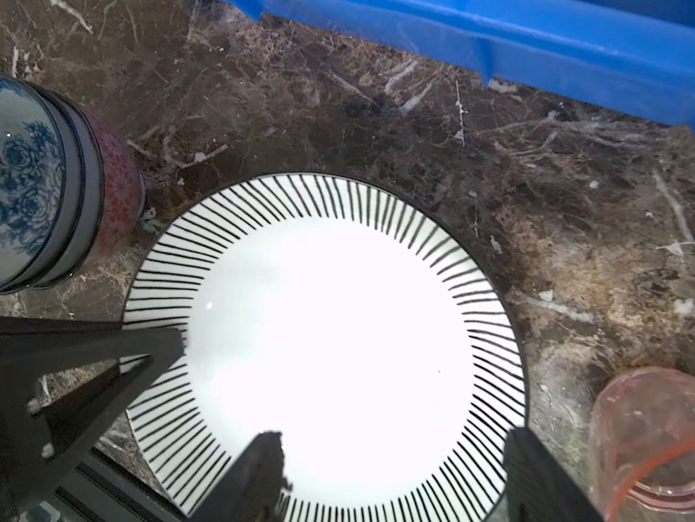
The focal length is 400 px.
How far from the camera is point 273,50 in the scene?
25.8 cm

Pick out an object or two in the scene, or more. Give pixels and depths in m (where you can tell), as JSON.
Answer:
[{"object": "blue plastic bin", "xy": [440, 25]}, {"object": "blue-white floral bowl", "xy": [32, 184], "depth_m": 0.231}]

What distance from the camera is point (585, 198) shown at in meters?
0.189

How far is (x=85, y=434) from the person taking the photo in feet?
0.662

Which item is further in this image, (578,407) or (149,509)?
(149,509)

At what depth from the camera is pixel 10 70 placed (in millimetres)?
368

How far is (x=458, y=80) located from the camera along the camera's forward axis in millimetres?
210

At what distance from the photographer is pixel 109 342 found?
0.662ft

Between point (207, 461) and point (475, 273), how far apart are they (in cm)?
18.7

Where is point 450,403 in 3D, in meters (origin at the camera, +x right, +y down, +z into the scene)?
(0.055, 0.069, 0.210)

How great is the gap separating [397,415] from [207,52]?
0.835 ft

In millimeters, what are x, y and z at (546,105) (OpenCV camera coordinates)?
(105, -76, 192)

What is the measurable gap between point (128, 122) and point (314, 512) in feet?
0.926

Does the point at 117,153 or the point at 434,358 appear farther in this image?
the point at 117,153

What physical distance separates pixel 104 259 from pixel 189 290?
79mm

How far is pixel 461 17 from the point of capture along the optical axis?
11.7cm

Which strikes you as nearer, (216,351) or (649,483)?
(649,483)

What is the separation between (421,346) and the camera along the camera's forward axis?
21.3cm
